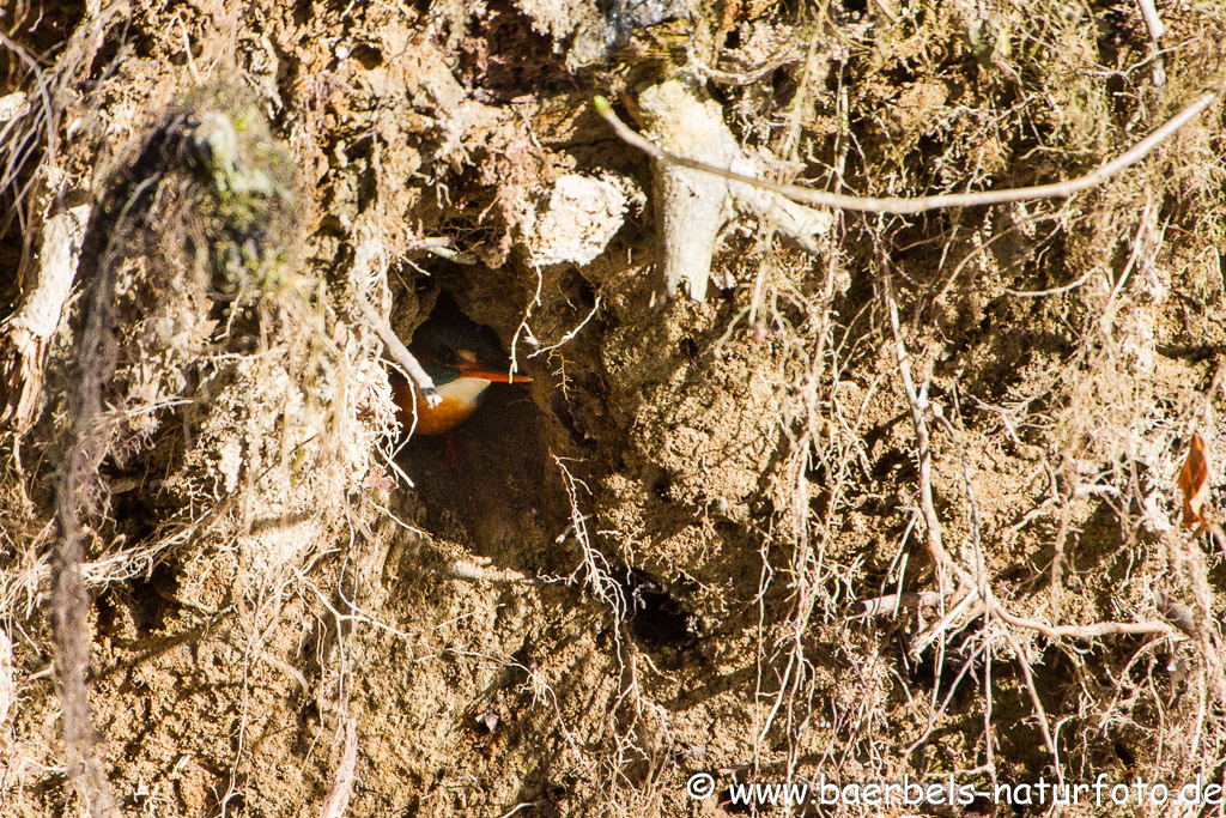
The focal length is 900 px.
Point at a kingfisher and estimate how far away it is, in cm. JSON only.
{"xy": [451, 371], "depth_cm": 48.7}
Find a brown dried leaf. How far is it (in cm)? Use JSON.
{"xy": [1194, 482], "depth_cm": 41.8}
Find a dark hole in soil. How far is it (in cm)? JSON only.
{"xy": [479, 450], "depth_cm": 50.1}
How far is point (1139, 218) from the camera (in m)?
0.386
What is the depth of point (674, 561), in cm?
46.1
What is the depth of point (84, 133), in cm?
39.3
